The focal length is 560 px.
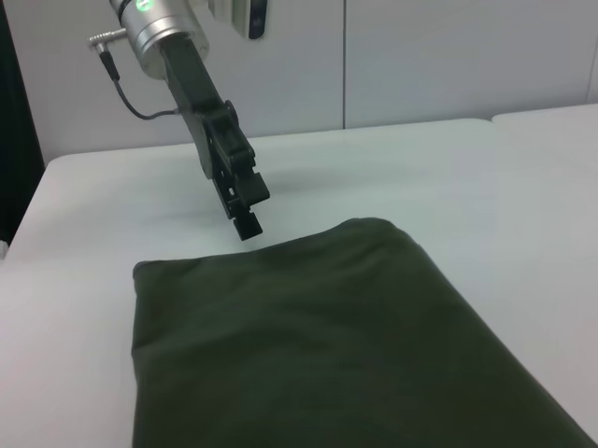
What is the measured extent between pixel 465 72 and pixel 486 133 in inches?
4.42

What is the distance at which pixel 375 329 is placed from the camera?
38.1 cm

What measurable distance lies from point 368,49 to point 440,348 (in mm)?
527

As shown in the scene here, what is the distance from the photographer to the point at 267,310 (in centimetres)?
40.5

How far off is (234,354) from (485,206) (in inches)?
12.65

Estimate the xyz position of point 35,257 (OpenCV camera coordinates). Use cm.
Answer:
(-23.6, 2.8, 50.3)

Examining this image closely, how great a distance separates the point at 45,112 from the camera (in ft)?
2.35

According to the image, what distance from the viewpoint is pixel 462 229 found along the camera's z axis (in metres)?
0.52

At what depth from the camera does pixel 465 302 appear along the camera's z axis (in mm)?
406

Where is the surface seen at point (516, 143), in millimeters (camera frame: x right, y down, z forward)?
(272, -106, 733)

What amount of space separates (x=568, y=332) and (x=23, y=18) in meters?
0.66

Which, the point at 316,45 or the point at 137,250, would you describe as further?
the point at 316,45

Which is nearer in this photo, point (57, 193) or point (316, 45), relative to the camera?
point (57, 193)

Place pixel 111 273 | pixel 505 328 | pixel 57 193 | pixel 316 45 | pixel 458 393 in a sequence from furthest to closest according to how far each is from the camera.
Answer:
pixel 316 45 → pixel 57 193 → pixel 111 273 → pixel 505 328 → pixel 458 393

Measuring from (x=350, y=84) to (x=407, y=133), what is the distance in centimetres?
10.6

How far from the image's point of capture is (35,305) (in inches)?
17.15

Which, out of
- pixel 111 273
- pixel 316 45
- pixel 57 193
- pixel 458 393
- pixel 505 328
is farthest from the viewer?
pixel 316 45

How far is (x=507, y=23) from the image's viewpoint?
0.81m

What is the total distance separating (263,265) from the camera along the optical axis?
0.47 metres

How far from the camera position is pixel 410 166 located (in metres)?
0.67

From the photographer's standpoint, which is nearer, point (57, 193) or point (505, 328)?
point (505, 328)

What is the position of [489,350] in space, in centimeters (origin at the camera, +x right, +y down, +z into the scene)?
(11.7, 7.9, 36.2)
